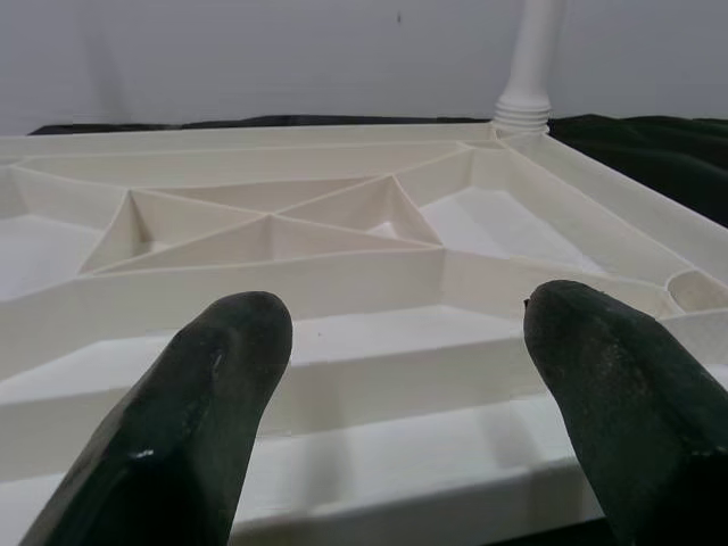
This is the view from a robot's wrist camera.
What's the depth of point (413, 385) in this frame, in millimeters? 163 mm
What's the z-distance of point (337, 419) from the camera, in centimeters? 15.7 cm
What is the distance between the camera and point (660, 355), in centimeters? 6.7 cm
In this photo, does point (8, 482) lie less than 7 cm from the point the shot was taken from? no
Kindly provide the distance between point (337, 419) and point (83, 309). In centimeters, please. 11.7 cm
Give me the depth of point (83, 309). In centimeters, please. 18.9 cm
